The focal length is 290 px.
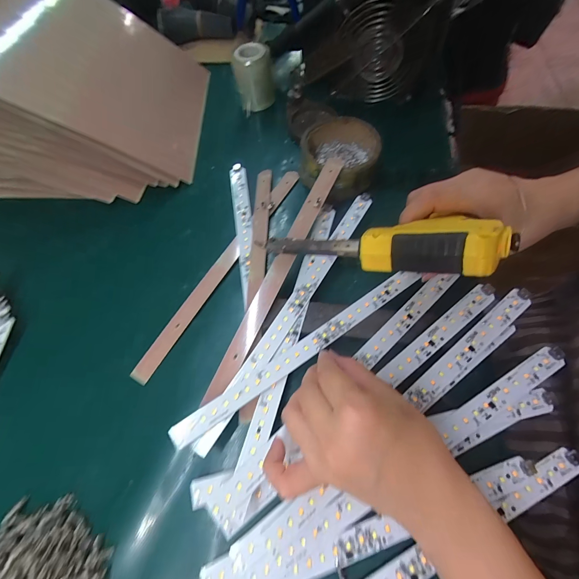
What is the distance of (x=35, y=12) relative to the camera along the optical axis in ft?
1.087

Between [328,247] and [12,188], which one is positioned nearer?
[328,247]

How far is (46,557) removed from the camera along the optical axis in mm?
203

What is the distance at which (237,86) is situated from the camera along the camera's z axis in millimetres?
386

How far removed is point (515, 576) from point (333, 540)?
0.108m

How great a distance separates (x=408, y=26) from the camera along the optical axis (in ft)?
1.056

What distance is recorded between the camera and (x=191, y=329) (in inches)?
11.27

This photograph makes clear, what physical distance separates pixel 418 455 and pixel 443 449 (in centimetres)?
2.2

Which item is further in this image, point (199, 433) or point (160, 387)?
point (160, 387)

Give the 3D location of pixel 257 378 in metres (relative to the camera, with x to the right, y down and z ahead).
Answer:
(-0.026, 0.074, 0.243)

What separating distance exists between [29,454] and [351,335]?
0.289m

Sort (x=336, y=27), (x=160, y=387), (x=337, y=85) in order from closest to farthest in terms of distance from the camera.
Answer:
(x=160, y=387)
(x=336, y=27)
(x=337, y=85)

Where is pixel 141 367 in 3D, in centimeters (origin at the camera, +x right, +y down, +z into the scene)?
(-13.9, 7.3, 27.2)

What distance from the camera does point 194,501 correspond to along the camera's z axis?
0.719 ft

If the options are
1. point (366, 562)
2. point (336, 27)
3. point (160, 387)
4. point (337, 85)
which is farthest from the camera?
point (337, 85)

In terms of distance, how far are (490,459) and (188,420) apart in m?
0.230

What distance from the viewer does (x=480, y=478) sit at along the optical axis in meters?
0.213

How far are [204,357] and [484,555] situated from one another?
0.233 m

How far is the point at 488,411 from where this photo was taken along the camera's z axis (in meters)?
0.225

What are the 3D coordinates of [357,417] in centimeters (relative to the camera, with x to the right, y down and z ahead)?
(3.8, 7.2, 16.5)

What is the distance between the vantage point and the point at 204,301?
29.6 cm

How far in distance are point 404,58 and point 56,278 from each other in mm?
470

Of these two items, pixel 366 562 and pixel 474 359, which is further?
pixel 474 359
